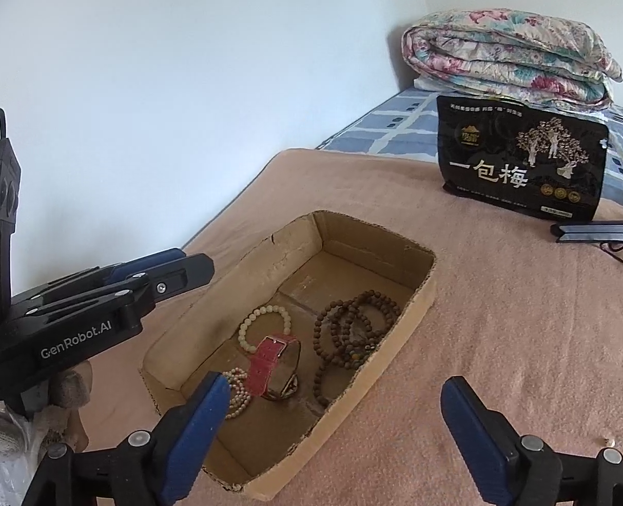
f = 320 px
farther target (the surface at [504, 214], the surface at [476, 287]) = The surface at [504, 214].
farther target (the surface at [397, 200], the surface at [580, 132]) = The surface at [397, 200].
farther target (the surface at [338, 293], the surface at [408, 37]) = The surface at [408, 37].
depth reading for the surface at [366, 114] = 86 centimetres.
